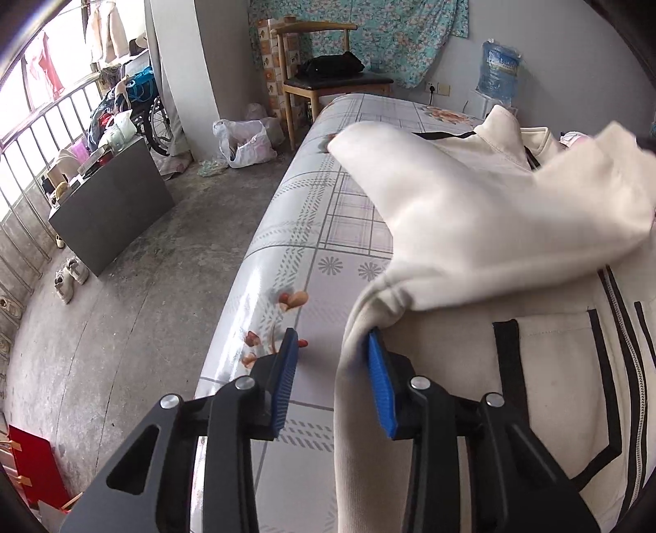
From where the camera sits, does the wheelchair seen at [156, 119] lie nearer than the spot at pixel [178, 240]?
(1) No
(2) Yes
1
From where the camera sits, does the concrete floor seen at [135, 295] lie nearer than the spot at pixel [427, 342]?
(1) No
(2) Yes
1
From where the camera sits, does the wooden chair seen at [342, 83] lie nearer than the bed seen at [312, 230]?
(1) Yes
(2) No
2
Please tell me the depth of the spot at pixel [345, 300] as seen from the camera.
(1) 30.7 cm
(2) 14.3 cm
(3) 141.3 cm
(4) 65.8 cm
2
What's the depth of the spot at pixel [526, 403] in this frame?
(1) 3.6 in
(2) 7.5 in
1
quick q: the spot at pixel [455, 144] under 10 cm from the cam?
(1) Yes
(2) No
2
